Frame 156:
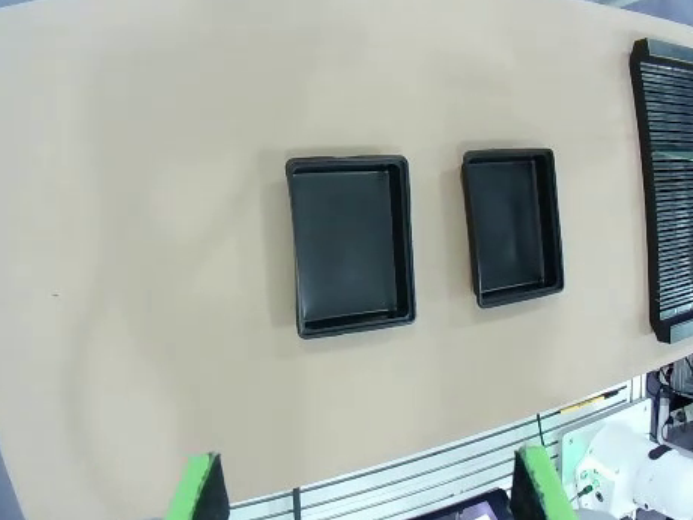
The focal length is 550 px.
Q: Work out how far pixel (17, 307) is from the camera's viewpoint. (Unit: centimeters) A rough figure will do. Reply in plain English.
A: Pixel (17, 307) sits about 50 cm away.
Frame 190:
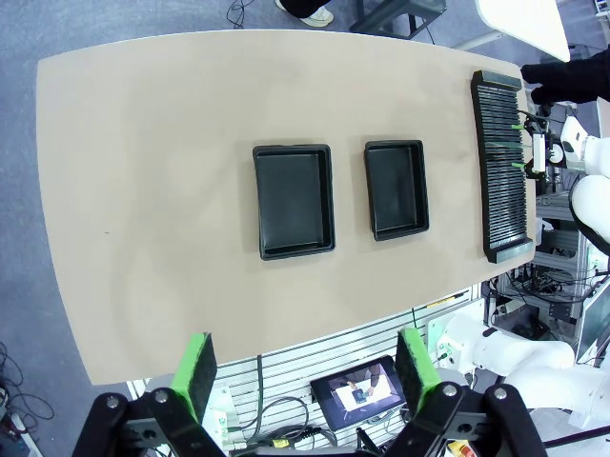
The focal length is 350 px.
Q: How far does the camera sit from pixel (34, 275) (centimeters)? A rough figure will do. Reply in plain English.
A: Roughly 117 cm from the viewpoint.
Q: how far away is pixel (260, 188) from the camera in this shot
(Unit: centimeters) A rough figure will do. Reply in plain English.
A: I'd say 55 cm.
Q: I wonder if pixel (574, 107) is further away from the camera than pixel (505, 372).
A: Yes.
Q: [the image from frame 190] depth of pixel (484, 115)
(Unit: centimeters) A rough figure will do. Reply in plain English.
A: 73 cm.
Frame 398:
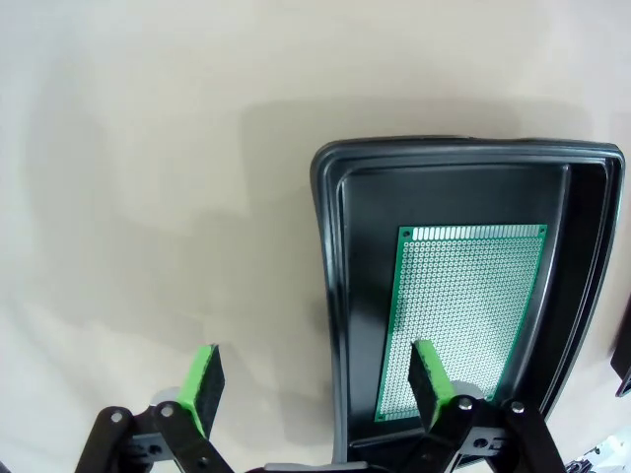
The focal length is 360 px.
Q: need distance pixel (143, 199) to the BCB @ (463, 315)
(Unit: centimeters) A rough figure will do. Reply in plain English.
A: 16 cm or so.
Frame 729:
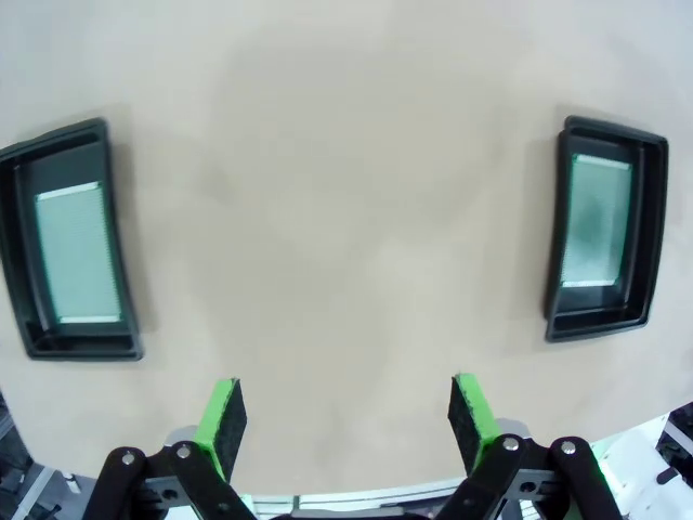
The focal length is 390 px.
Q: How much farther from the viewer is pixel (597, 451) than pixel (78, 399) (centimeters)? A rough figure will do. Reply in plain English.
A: Roughly 24 cm.
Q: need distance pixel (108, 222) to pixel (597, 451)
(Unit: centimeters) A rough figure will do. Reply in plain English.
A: approx 81 cm
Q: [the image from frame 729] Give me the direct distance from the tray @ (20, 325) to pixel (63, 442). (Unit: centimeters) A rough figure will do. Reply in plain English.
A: That's roughly 17 cm.
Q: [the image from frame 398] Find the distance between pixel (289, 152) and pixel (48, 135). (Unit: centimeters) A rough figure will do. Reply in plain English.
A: Straight line: 10 cm.
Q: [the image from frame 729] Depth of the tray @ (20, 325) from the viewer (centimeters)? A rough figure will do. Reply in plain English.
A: 26 cm.
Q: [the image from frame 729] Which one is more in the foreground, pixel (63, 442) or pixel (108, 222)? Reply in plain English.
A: Pixel (108, 222) is nearer the lens.
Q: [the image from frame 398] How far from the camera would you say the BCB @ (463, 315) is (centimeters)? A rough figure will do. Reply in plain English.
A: I'd say 17 cm.
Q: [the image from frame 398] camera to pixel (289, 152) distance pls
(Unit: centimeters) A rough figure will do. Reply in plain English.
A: Around 13 cm.
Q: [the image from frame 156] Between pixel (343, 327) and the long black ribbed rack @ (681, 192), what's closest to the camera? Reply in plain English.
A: Pixel (343, 327) is closer to the camera.
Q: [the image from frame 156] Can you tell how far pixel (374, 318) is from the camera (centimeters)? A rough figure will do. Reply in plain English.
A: Roughly 61 cm from the viewpoint.
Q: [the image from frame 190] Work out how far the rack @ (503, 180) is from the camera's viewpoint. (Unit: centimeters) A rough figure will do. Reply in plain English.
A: Looks like 78 cm.
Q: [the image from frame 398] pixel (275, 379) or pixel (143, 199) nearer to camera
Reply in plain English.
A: Pretty sure it's pixel (143, 199).
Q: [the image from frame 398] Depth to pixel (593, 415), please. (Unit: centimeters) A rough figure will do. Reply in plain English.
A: Its depth is about 24 cm.
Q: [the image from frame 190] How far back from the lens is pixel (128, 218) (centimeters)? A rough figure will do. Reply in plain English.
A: Looks like 51 cm.
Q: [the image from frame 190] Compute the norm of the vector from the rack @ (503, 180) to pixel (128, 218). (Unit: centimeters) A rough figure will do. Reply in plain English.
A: About 85 cm.
